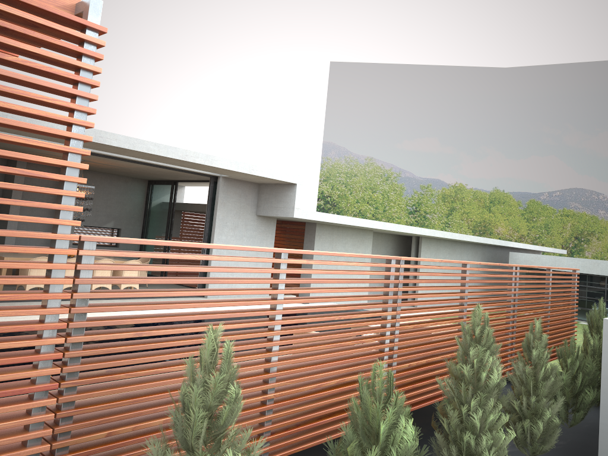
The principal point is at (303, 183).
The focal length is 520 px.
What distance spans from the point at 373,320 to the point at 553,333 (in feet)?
20.9

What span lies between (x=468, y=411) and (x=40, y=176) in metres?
4.75

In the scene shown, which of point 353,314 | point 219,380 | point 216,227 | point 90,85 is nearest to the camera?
point 219,380

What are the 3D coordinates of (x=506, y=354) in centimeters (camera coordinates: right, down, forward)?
(314, 264, 815)

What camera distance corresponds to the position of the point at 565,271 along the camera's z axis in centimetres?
2400

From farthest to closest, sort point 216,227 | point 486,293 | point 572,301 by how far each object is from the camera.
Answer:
point 216,227
point 572,301
point 486,293

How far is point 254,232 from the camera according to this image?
15141 mm

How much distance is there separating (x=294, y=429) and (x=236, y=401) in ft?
6.12

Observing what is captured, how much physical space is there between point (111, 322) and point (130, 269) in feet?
1.11

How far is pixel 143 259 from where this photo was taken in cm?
1496

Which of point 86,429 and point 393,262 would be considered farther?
point 393,262

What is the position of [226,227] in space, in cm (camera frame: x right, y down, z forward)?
(-212, 120, 1437)

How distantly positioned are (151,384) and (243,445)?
91 cm

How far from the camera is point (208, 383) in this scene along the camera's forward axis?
293 centimetres

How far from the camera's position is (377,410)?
4.04m

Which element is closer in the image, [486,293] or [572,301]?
[486,293]

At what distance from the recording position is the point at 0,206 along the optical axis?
14507 mm

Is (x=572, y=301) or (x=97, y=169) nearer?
(x=572, y=301)

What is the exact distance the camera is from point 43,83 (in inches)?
117

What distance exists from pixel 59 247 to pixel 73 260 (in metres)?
9.74

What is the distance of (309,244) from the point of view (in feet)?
56.7

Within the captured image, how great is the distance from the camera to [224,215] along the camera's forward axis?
14310mm

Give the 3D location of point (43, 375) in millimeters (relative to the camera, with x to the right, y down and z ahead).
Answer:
(-1477, 1087, 2976)
